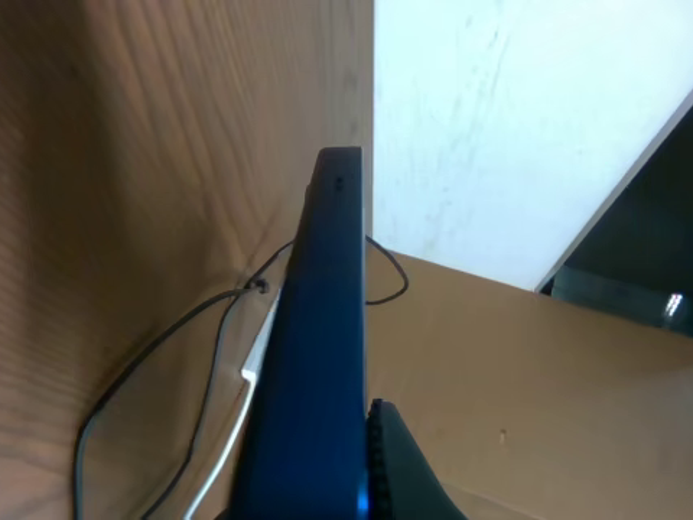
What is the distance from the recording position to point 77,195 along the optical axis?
217mm

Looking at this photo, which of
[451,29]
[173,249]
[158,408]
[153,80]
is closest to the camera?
[153,80]

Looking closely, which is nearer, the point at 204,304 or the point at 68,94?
the point at 68,94

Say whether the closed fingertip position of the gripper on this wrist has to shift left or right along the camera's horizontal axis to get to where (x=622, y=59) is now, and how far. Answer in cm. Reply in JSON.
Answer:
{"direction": "right", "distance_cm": 28.5}

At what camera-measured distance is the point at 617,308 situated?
3.128 feet

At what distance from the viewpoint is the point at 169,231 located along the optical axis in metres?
0.30

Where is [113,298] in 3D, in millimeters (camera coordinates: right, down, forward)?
(-132, 22, 267)

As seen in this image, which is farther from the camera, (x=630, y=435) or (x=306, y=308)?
(x=630, y=435)

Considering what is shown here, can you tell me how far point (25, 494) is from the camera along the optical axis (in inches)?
9.86

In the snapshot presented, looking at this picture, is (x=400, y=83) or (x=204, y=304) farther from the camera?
(x=400, y=83)

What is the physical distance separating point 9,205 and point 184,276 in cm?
15.3

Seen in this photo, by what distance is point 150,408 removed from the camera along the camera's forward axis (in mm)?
349

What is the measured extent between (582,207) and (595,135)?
5.96 inches

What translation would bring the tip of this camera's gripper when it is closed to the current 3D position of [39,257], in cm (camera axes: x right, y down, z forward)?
(-13.7, -3.5, 11.3)

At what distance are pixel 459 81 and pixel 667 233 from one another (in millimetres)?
602

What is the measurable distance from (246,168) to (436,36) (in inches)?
11.77

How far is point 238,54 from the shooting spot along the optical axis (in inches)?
11.94

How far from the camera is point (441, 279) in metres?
0.99

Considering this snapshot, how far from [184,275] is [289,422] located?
29.1 cm

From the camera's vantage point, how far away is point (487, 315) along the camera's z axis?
0.95 metres

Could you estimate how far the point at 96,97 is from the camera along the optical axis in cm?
20.9

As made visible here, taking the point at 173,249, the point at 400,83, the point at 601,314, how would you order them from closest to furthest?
the point at 173,249 < the point at 400,83 < the point at 601,314

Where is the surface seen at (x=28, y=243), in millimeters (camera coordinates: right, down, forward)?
(-136, -7, 200)

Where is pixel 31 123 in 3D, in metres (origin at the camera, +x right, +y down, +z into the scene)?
(-0.123, -0.053, 0.183)

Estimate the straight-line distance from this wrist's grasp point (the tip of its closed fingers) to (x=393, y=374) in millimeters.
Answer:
845

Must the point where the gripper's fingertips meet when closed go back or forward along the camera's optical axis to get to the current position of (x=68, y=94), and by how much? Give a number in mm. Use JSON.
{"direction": "forward", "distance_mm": 99}

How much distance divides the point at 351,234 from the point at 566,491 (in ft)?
2.94
